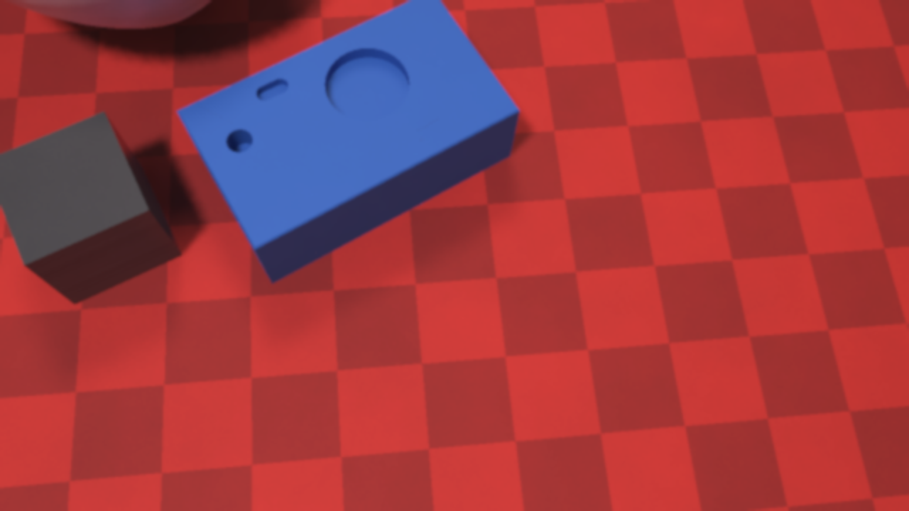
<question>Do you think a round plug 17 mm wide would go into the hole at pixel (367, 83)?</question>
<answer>yes</answer>
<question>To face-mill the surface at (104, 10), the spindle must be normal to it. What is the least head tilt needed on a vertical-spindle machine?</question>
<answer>around 67 deg</answer>
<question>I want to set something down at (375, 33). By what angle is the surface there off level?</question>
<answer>around 0 deg</answer>
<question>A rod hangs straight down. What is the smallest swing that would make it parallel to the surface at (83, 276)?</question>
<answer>around 0 deg</answer>
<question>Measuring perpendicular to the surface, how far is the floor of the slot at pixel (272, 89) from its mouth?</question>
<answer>around 3 mm</answer>
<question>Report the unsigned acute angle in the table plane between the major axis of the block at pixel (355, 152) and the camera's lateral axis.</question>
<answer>around 31 deg</answer>
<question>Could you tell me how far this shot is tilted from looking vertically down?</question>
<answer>around 21 deg</answer>
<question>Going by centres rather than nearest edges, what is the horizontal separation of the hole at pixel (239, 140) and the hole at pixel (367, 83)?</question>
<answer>around 42 mm</answer>
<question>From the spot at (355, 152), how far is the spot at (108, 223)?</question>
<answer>around 71 mm</answer>
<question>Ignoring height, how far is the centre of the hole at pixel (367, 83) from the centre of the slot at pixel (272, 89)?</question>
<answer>around 28 mm</answer>
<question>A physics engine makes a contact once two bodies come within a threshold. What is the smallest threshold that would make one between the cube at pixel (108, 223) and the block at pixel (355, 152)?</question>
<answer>around 18 mm</answer>
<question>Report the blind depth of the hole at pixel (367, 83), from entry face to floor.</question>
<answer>around 5 mm</answer>
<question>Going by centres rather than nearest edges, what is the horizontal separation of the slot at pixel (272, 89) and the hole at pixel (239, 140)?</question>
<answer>around 19 mm</answer>
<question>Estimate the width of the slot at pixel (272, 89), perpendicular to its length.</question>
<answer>around 5 mm</answer>
